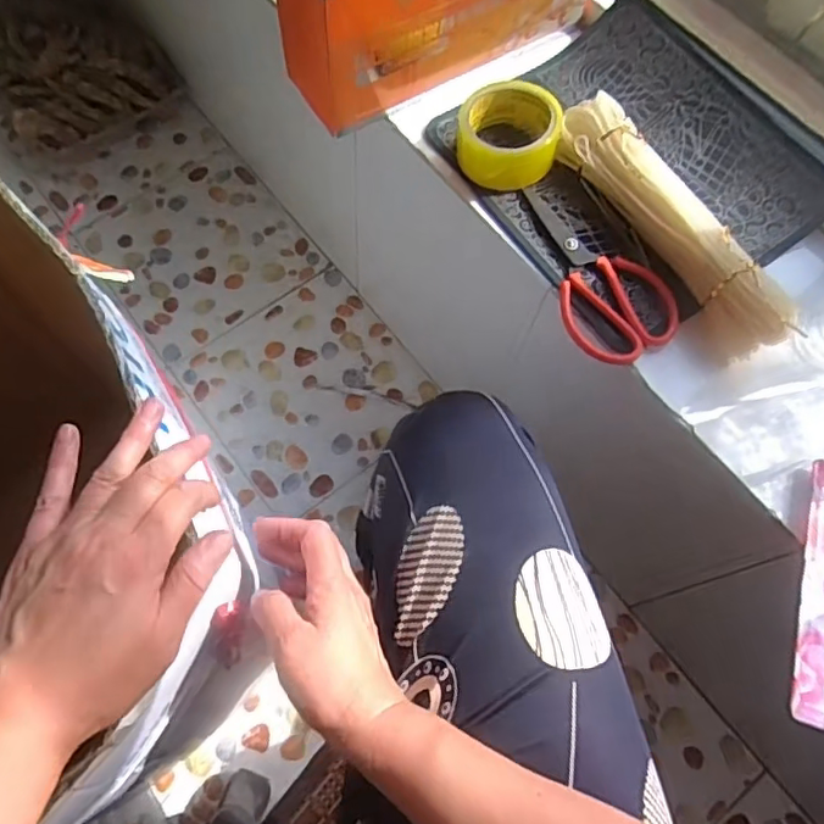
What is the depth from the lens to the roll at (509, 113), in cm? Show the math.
Opposite edges: (508, 80), (508, 192)
True size across the view ~ 10.6 cm
Size in pixels = 192 - 80 = 112 px
Focal length ~ 680 px
Depth = focal length * true size / size in pixels = 680 * 10.6 / 112 = 64.4 cm
